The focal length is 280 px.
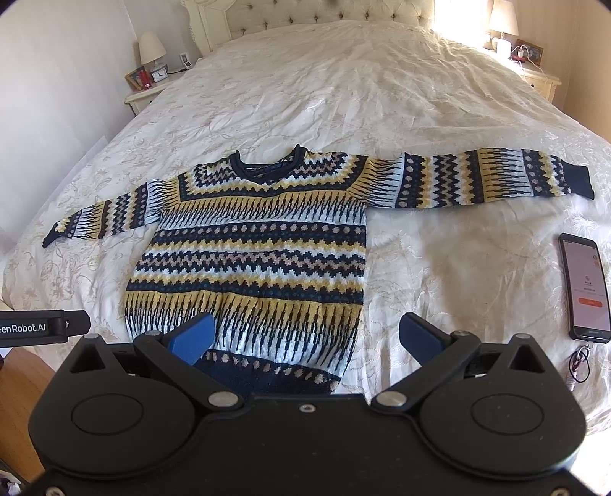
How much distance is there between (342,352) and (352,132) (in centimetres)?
49.4

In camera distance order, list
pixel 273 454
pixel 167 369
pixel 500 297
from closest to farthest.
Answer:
pixel 273 454 < pixel 167 369 < pixel 500 297

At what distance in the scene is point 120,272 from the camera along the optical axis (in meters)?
0.462

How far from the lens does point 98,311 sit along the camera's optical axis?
1.387 feet

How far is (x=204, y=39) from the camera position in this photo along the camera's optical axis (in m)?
1.484

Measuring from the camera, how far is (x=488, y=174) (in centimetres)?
39.2

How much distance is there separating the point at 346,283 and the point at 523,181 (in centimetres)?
33.3

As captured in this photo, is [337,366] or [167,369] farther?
[337,366]

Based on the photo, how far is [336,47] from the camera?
1.106 metres

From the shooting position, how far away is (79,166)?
129.3 centimetres

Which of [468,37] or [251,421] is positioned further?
[468,37]

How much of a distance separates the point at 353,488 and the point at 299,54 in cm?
145.9

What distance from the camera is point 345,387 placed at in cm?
32.0

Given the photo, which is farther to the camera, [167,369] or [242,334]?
[242,334]

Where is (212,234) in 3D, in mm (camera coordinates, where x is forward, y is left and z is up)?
(480, 170, 33)

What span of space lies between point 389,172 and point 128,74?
2151mm

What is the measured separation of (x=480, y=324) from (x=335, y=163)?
40.6cm

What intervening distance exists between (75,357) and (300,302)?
1.048 feet

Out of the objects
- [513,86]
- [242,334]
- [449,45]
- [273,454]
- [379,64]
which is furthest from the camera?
[449,45]

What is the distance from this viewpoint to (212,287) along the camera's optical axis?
41.5 cm

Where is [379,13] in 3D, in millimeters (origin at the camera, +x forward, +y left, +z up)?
(1224, -423, 1450)

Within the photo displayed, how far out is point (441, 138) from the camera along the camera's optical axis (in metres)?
0.503

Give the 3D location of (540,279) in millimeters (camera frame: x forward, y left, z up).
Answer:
(266, -287, -33)
